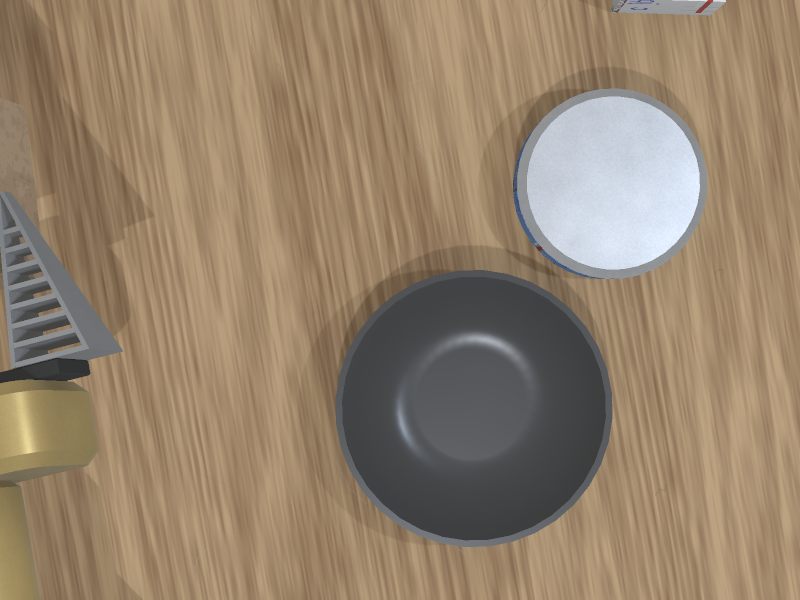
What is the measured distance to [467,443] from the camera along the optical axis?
30.11 inches

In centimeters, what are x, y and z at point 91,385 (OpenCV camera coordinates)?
(-14.4, 4.0, 76.9)

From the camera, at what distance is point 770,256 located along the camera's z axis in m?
0.768

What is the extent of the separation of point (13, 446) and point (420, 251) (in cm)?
24.3

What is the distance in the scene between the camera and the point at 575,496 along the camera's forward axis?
2.423 feet

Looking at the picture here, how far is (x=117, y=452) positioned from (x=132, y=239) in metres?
0.099

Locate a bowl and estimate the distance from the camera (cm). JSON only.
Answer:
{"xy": [473, 408], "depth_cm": 76.5}

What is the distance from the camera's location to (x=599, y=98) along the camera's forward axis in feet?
2.403

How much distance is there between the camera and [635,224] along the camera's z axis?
2.405 ft

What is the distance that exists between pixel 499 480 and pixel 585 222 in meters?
0.127

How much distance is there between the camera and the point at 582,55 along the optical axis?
767 mm

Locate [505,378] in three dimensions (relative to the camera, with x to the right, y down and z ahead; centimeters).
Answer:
(4.9, 3.6, 76.5)

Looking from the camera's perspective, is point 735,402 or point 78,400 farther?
point 735,402

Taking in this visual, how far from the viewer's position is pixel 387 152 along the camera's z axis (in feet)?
2.519

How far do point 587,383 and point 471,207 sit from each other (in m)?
0.098

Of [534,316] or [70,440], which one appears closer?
[70,440]

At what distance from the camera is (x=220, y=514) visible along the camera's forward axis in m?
0.769
